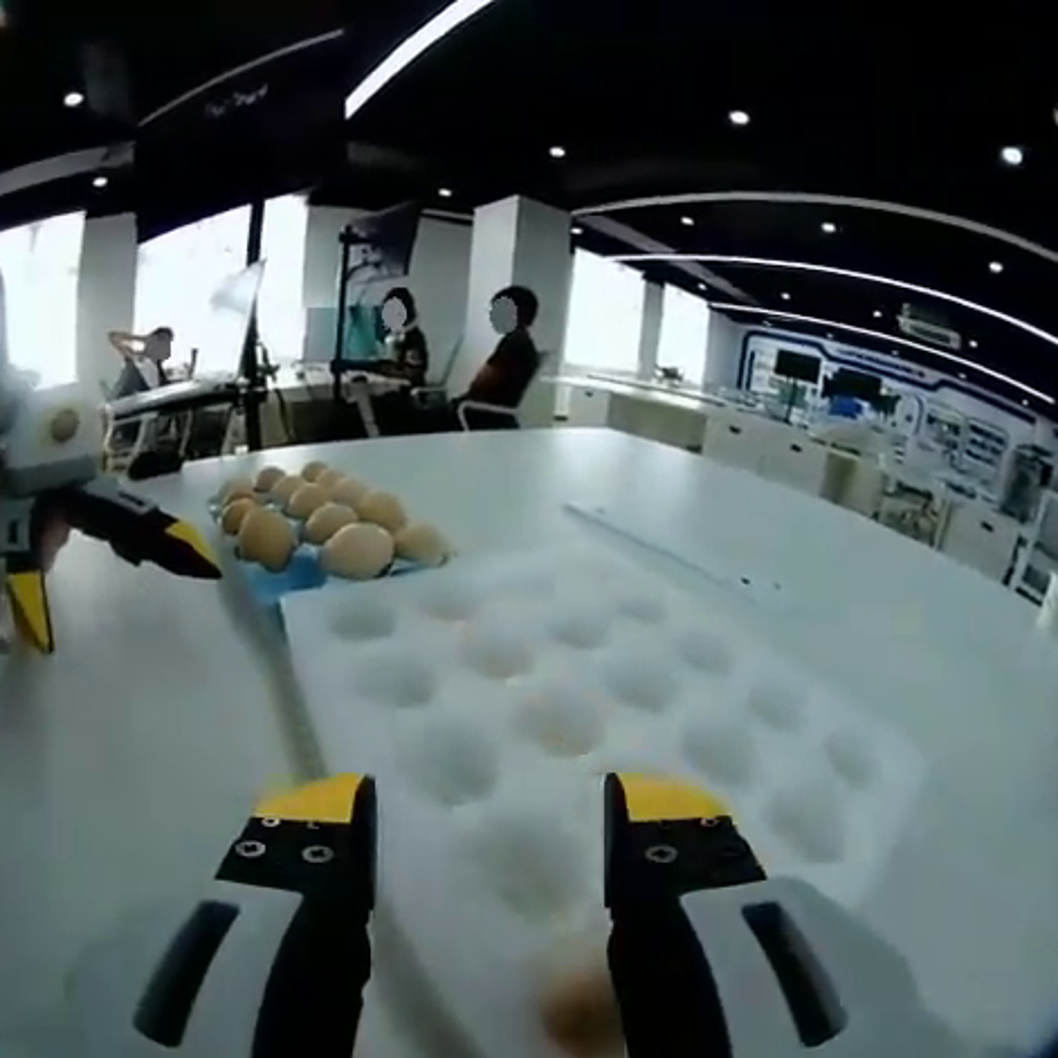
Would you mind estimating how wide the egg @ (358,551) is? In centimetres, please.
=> 4.3 cm
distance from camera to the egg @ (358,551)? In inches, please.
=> 11.7 in
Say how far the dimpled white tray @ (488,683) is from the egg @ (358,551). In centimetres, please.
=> 13.5 cm
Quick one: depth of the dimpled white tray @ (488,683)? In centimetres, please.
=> 21.2 cm
